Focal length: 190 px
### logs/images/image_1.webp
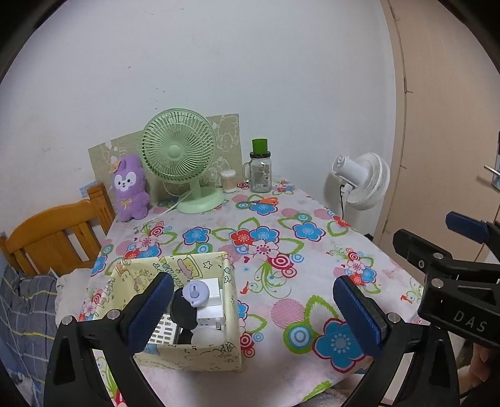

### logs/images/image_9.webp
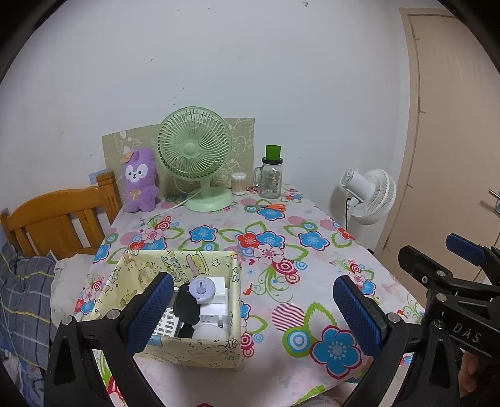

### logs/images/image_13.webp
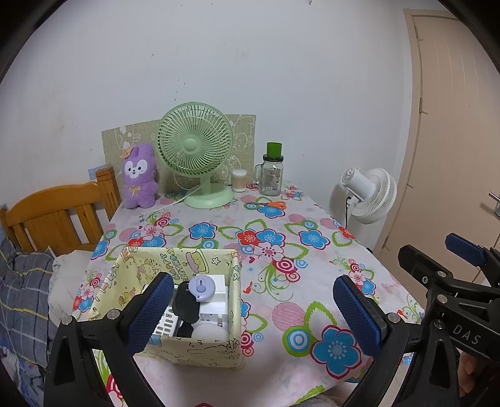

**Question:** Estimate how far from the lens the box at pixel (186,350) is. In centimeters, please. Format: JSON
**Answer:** {"value_cm": 16.3}

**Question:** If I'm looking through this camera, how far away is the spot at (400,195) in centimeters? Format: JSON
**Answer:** {"value_cm": 104.2}

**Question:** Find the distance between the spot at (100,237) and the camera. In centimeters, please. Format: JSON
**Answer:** {"value_cm": 65.4}

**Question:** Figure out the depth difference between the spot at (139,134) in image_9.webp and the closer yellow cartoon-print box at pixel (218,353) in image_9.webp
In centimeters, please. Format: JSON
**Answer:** {"value_cm": 39.3}

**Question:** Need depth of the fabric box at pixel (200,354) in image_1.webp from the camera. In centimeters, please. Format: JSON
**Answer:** {"value_cm": 15.8}

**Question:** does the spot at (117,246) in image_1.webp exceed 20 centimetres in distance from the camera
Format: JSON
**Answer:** {"value": true}

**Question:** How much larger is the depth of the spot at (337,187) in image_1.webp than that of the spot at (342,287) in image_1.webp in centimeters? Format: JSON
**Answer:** {"value_cm": 91.5}

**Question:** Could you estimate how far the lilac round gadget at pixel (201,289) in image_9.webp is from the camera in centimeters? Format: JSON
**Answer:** {"value_cm": 25.5}

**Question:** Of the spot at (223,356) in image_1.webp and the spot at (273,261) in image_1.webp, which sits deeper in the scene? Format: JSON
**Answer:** {"value": "spot at (273,261) in image_1.webp"}

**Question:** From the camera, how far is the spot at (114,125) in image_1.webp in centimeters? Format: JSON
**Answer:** {"value_cm": 50.0}

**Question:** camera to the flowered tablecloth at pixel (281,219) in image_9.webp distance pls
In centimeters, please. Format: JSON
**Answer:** {"value_cm": 57.3}

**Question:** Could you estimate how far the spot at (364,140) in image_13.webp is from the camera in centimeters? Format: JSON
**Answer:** {"value_cm": 84.3}

